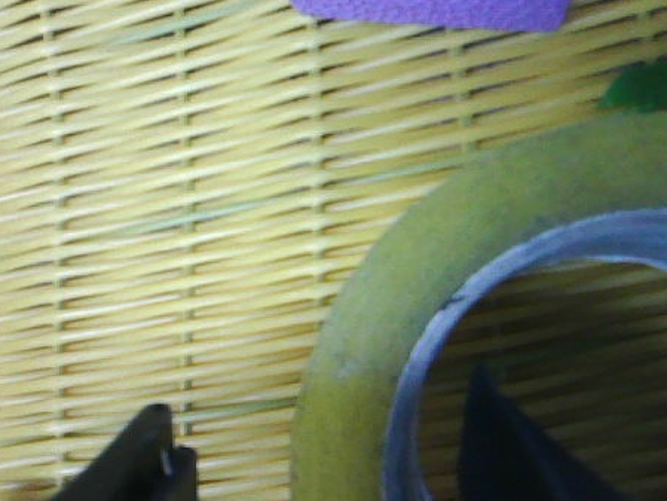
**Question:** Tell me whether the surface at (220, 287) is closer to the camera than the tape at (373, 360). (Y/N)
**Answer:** N.

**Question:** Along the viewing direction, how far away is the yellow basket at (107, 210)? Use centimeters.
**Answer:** About 18.3 centimeters from the camera.

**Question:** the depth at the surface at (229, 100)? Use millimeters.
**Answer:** Somewhere near 180 millimeters.

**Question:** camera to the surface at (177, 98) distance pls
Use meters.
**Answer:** That's 0.184 meters.

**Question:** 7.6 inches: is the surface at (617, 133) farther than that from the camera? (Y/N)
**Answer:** N.

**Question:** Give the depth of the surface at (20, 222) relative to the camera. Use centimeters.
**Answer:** It's roughly 18.7 centimeters from the lens.

